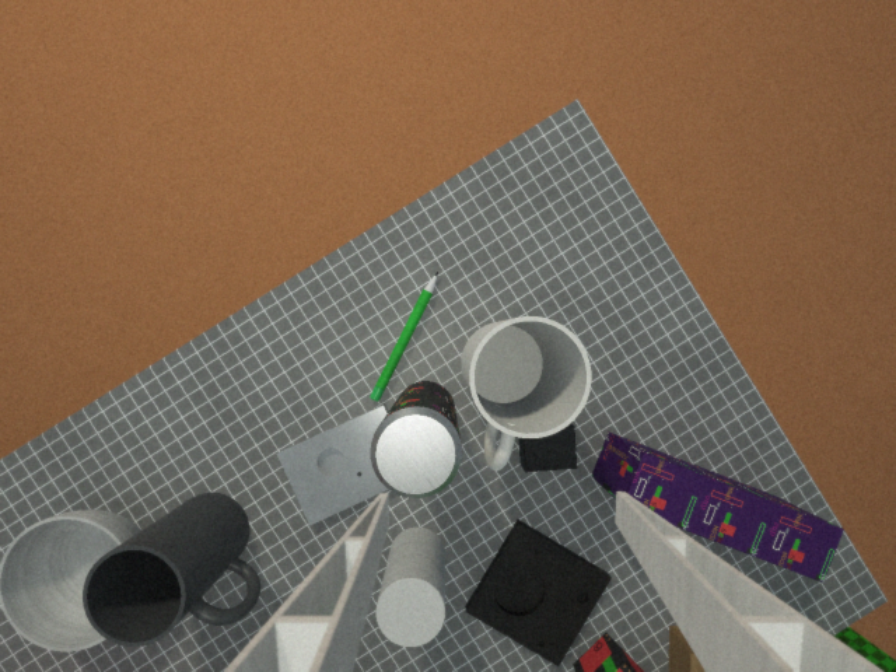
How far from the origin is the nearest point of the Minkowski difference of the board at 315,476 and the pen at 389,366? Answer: 0.4 centimetres.
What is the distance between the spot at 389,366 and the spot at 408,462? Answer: 13.5 centimetres.
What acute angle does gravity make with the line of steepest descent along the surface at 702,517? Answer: 90 degrees.
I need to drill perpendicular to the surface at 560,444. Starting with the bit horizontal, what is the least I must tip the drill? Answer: 90 degrees.
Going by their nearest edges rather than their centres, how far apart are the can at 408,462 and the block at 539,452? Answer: 5.8 centimetres.
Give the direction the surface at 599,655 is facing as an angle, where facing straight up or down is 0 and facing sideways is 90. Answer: 90 degrees.
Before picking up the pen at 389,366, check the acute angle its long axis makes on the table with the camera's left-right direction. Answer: 64 degrees.
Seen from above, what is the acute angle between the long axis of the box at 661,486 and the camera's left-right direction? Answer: 21 degrees.
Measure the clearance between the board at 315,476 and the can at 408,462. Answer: 0.4 centimetres.
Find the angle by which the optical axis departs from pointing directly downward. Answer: 1 degree.
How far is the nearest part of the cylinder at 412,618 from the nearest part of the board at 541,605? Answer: 3.7 centimetres.
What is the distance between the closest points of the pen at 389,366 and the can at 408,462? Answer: 1.4 centimetres.
